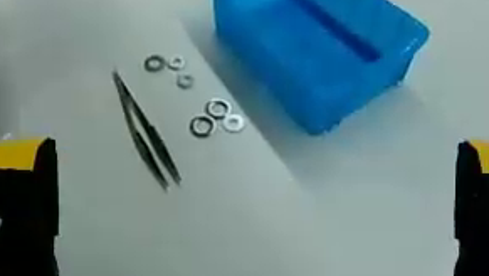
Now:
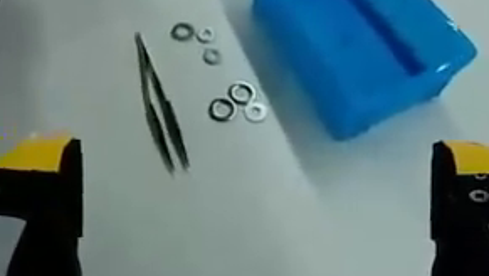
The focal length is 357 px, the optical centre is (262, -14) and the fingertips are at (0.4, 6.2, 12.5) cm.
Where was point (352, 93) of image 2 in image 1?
[318, 92]
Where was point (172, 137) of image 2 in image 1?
[161, 157]
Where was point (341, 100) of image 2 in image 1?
[310, 99]
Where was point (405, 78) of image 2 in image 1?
[366, 68]
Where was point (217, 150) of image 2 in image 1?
[203, 162]
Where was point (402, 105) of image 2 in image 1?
[370, 94]
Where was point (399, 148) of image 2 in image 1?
[373, 134]
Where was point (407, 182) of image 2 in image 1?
[385, 165]
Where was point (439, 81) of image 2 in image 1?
[401, 66]
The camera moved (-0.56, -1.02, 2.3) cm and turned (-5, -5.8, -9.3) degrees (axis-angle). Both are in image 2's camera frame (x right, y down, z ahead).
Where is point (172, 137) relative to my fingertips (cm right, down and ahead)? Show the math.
Same point in image 1: (161, 157)
Lens distortion: too large to triangulate
Depth by eye ≈ 21.1 cm
Right of the camera ≈ -5.8 cm
Down from the camera ≈ 9.8 cm
From the fingertips = (right, down, depth) - fingertips = (-5.8, 9.8, 21.1) - (0.4, 6.2, 12.5) = (-6.2, 3.6, 8.6) cm
Would the fingertips close on that exact spot? no
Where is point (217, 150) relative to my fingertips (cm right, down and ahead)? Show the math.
Same point in image 1: (203, 162)
Lens distortion: too large to triangulate
Depth by eye ≈ 20.9 cm
Right of the camera ≈ -2.8 cm
Down from the camera ≈ 10.5 cm
From the fingertips = (right, down, depth) - fingertips = (-2.8, 10.5, 20.9) - (0.4, 6.2, 12.5) = (-3.2, 4.3, 8.4) cm
Would the fingertips close on that exact spot? no
